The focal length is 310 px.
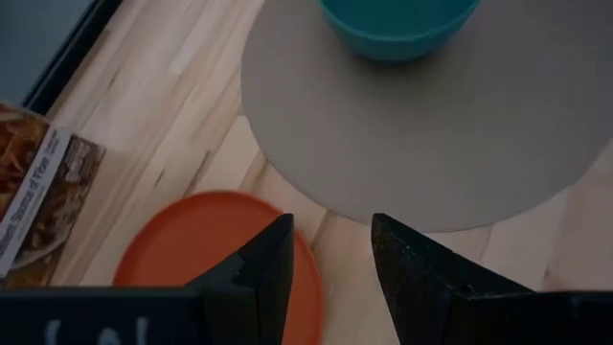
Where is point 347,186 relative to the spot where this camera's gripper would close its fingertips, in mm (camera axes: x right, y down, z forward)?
(28, -8, 193)

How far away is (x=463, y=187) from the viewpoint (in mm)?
287

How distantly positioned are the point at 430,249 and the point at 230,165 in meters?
0.276

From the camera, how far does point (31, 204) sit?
0.302 m

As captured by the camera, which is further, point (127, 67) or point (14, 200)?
point (127, 67)

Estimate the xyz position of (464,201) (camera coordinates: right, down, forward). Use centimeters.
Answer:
(14.3, 2.4, 28.3)

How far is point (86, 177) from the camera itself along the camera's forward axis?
1.136 ft

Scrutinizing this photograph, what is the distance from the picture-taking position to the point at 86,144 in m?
0.345

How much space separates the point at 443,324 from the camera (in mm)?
61

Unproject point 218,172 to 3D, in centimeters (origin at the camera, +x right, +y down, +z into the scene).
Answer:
(-9.4, -0.3, 32.7)

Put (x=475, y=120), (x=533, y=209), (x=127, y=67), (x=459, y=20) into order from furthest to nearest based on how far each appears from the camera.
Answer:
(x=127, y=67)
(x=475, y=120)
(x=533, y=209)
(x=459, y=20)

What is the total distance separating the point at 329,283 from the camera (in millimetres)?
282

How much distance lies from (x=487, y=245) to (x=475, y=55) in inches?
7.69

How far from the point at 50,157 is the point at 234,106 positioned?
19.1 centimetres

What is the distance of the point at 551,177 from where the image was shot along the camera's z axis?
0.279 meters

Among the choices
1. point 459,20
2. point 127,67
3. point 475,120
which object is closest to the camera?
point 459,20

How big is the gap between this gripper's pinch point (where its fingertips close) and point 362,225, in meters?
0.189

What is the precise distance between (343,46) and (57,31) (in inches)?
14.80

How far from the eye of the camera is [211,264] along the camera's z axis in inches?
11.43

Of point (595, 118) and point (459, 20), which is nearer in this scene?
point (459, 20)

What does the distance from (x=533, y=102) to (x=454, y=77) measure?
0.077 m

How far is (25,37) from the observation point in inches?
16.23

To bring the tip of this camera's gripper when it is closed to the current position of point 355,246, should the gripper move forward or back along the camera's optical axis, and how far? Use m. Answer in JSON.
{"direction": "forward", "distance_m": 0.177}

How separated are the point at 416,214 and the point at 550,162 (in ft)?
0.434

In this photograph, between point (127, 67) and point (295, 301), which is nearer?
point (295, 301)

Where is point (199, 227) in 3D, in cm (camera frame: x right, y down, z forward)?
(-10.5, 5.1, 30.0)

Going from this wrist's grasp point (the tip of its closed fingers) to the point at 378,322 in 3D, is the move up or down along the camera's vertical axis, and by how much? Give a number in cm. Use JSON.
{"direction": "down", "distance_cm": 10.8}
